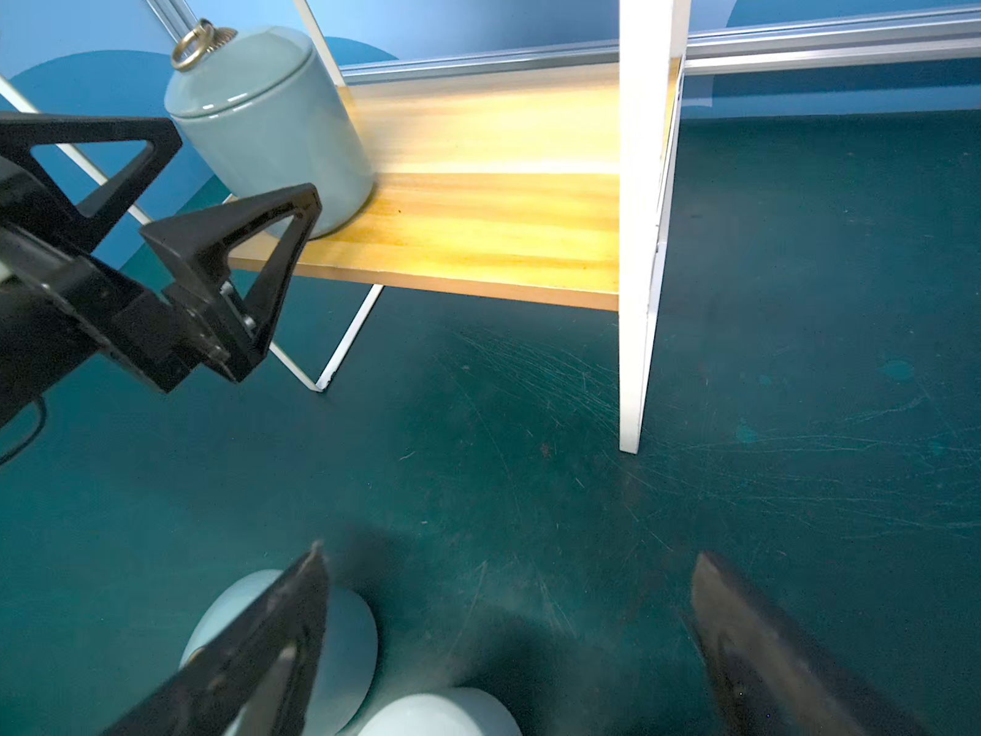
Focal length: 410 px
Question: Could you work out how far sideways the hand needs to shift to line up with the grey-blue tea canister at pixel (254, 105)? I need it in mm. Roughly is fine.
Answer: left: 117 millimeters

Question: Tell me whether the jaws would still fall short of the grey-blue tea canister at pixel (254, 105) once pushed 120 millimeters along their axis.
Answer: yes

Question: Side offset from my fingertips to the lid at pixel (242, 65)? I need it in mm. Roughly is fine.
Answer: left: 124 millimeters

